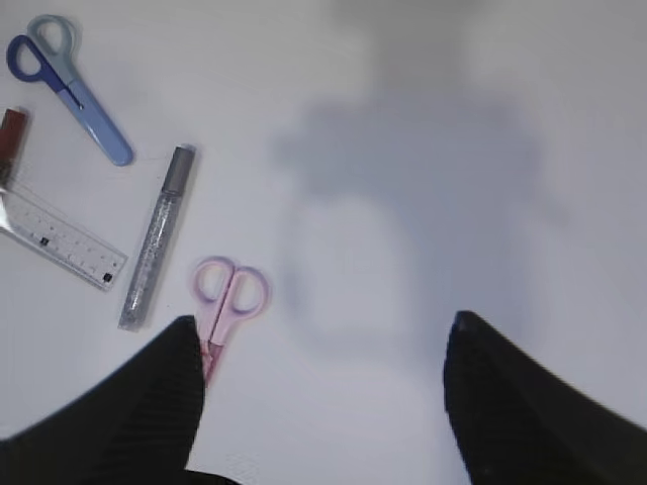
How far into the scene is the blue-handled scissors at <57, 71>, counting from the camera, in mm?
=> approx. 349 millimetres
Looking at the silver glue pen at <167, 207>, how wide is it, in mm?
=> approx. 16 millimetres
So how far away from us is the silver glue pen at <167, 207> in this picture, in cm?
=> approx. 33.5 centimetres
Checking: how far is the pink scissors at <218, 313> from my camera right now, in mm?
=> approx. 335 millimetres
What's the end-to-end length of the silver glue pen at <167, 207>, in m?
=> approx. 0.129 metres
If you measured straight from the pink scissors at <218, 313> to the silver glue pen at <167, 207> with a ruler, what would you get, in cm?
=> approx. 7.9 centimetres
